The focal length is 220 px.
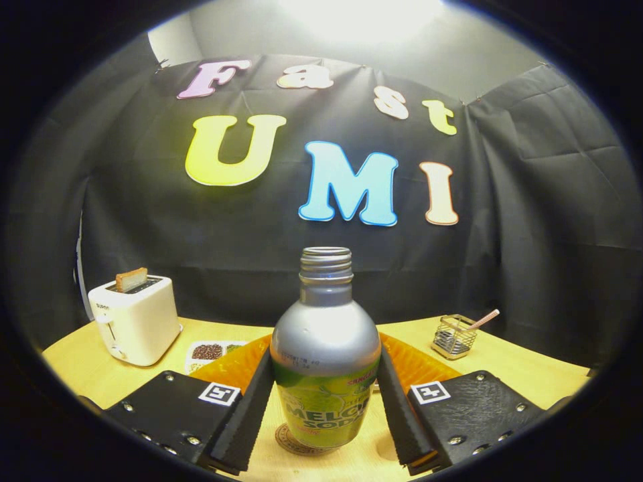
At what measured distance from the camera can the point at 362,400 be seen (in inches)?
3.79

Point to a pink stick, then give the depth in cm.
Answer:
[484, 319], 33.0 cm

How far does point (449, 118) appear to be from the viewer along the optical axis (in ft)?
2.62

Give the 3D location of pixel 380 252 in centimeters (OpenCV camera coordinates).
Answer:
(18.0, 4.0, 65.2)

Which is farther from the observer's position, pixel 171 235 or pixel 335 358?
pixel 171 235

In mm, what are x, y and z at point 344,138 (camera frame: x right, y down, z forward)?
(74, -388, 646)

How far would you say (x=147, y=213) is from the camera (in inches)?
19.39

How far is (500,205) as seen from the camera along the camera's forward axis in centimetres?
69.0

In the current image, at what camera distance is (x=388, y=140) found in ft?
2.26

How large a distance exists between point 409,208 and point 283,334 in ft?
2.26

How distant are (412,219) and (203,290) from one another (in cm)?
69.1

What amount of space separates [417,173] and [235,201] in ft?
2.03

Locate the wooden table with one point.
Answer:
(86,371)

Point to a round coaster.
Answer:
(293, 442)

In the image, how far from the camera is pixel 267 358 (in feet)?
0.35

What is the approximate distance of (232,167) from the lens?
1.821 ft

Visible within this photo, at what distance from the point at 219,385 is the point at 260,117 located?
0.76 metres

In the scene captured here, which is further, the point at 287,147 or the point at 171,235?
the point at 287,147

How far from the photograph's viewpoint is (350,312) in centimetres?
10.7

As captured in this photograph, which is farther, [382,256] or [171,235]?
[382,256]
